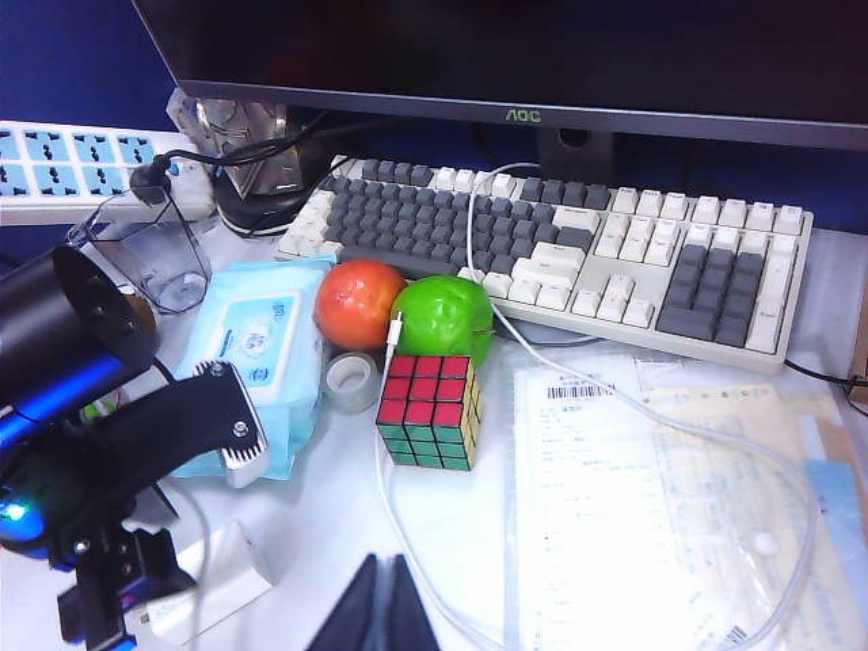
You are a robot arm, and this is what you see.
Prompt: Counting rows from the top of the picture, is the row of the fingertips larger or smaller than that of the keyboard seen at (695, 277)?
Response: Larger.

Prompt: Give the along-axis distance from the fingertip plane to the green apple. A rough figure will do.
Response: 13 in.

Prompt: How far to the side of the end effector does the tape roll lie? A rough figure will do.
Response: 3 in left.

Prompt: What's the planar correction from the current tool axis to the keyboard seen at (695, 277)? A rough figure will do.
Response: 7 in right, 5 in down.

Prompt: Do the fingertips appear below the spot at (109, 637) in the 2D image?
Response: No.

